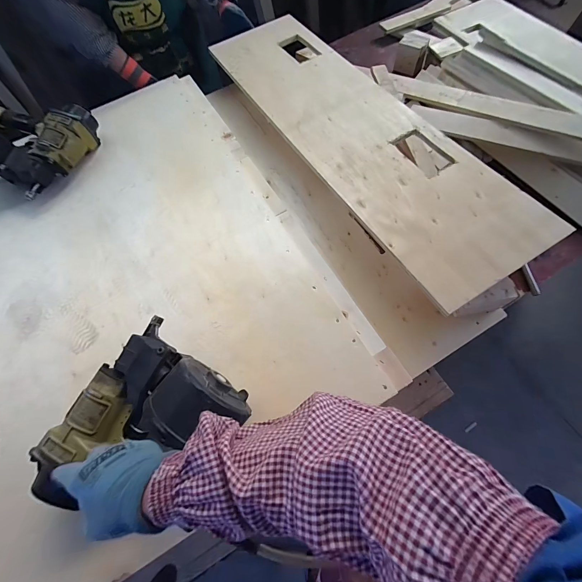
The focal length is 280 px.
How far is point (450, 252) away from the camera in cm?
53.5

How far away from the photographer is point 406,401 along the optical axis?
0.62m

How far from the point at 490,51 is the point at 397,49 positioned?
1.022 feet

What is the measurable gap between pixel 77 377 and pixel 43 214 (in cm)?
44.1

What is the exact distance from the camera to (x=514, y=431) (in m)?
1.10

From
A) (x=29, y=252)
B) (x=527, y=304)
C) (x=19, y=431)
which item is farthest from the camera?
(x=527, y=304)

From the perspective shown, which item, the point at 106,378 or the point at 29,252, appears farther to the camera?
the point at 29,252

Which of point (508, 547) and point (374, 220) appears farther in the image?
point (374, 220)

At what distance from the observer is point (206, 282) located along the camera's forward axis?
59.1 centimetres

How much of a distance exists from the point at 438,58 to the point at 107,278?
4.021 ft

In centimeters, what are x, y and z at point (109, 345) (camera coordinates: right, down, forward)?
(-34.7, 10.4, 56.3)

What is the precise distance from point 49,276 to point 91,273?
0.308 feet

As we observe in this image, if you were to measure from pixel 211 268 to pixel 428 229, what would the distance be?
45.2 centimetres

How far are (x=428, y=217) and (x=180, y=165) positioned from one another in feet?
1.98

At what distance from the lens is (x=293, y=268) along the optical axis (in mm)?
579

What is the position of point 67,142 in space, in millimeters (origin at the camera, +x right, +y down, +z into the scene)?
(-551, -369, 715)

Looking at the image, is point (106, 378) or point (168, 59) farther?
point (168, 59)

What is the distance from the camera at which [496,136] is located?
0.79m

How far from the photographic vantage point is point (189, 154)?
0.73 meters

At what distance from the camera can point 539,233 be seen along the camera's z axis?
0.52m

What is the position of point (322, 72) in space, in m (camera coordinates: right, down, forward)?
(0.093, -0.641, 0.809)

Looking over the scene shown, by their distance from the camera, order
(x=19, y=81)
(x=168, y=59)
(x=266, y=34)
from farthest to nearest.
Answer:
(x=19, y=81) → (x=168, y=59) → (x=266, y=34)

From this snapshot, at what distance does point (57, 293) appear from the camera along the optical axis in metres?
0.62
